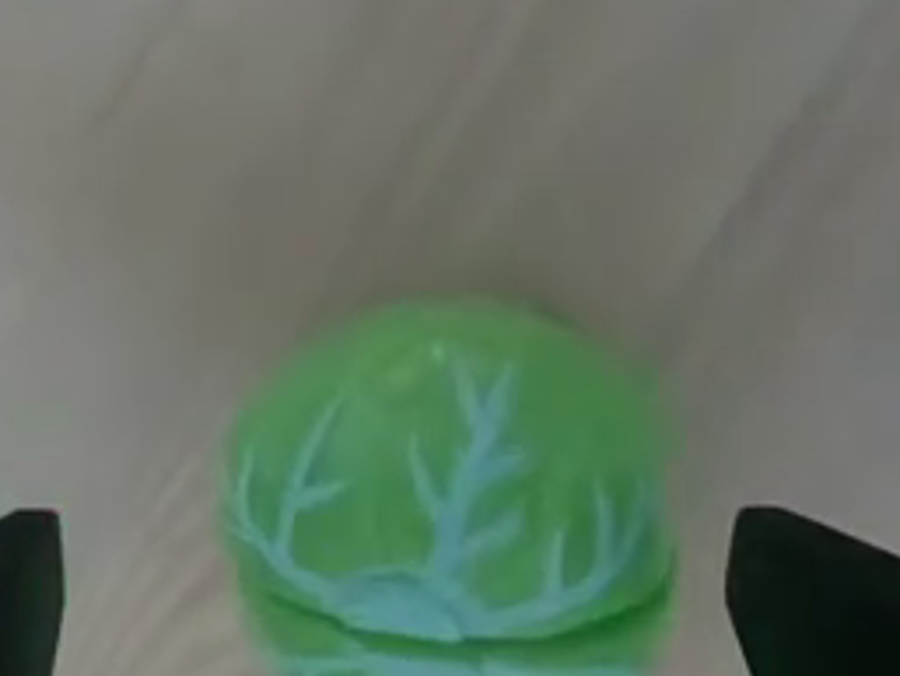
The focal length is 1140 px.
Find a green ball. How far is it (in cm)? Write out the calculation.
Pixel: (446, 516)
Edge pixels: (225, 530), (667, 530)
Size in pixels = 667 - 225 = 442 px
Physical size: about 4.4 cm
Depth = focal length * physical size / size in pixels = 1140 * 4.4 / 442 = 11.3 cm
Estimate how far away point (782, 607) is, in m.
0.098
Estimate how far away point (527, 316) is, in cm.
12.1
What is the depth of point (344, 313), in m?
0.135
